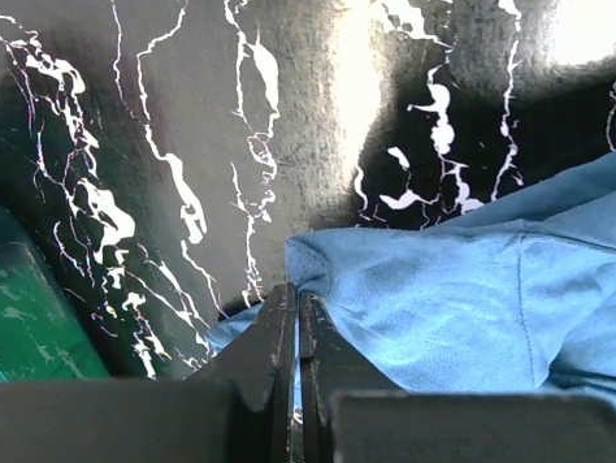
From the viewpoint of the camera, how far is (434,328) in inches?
8.24

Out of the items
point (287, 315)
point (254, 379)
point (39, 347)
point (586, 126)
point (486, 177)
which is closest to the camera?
point (254, 379)

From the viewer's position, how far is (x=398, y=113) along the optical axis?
0.659 feet

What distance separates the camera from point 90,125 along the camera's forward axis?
25.0cm

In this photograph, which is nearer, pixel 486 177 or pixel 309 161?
pixel 486 177

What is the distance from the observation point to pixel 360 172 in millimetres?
220

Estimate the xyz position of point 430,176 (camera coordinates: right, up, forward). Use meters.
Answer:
(0.051, 0.023, 0.211)

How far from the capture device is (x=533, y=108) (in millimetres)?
185

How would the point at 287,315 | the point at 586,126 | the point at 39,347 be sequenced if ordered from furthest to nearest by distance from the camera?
1. the point at 39,347
2. the point at 586,126
3. the point at 287,315

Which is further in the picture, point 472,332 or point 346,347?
point 472,332

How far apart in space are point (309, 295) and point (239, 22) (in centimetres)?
12.0

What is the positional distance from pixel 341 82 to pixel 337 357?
13.6cm

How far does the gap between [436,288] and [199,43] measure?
0.138 metres

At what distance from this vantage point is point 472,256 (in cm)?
19.0

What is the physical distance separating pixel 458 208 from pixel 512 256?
1.32 inches

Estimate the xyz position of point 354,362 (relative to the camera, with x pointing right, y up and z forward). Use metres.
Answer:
(0.008, -0.023, 0.090)

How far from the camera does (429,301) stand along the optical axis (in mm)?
200

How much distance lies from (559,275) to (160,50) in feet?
0.618

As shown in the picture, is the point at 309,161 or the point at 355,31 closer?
the point at 355,31

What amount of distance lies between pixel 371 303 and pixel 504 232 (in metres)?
0.056

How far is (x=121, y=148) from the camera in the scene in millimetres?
252

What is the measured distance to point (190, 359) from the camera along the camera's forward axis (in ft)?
1.094

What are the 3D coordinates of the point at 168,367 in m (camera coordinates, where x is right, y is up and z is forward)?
(-0.096, -0.093, 0.346)
